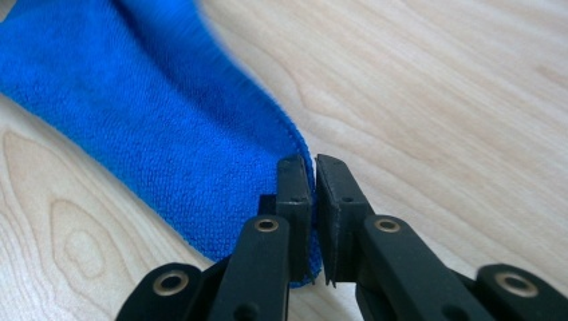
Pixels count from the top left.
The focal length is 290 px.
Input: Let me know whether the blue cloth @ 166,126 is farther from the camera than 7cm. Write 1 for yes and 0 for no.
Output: 1
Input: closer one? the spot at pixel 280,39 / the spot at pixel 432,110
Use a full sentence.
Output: Of the spot at pixel 280,39 and the spot at pixel 432,110, the camera is closer to the spot at pixel 432,110.
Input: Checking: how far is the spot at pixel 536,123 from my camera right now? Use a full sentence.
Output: By my estimate, the spot at pixel 536,123 is 14.1cm from the camera.
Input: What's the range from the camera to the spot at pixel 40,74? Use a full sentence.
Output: From the lens, the spot at pixel 40,74 is about 15.0cm away.
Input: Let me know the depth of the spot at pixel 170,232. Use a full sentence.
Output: From the lens, the spot at pixel 170,232 is about 11.2cm away.
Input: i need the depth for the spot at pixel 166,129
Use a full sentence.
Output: The spot at pixel 166,129 lies at roughly 13.0cm from the camera.
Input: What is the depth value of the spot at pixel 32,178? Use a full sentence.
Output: From the viewpoint of this photo, the spot at pixel 32,178 is 13.9cm away.
